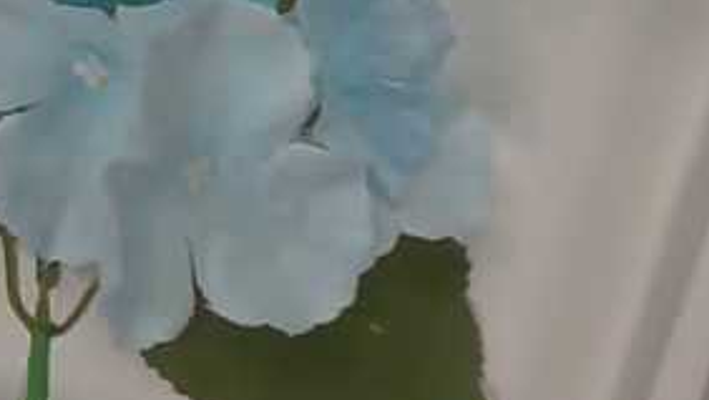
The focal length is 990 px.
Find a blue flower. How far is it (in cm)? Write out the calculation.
Pixel: (219, 162)
Edge pixels: (111, 172), (363, 172)
Size in pixels = 363 − 111 = 252 px
Physical size ≈ 4.8 cm
Depth = focal length × physical size / size in pixels = 990 × 4.8 / 252 = 18.9 cm
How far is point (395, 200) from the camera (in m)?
0.219
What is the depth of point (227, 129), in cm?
18.9
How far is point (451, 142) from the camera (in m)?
0.242
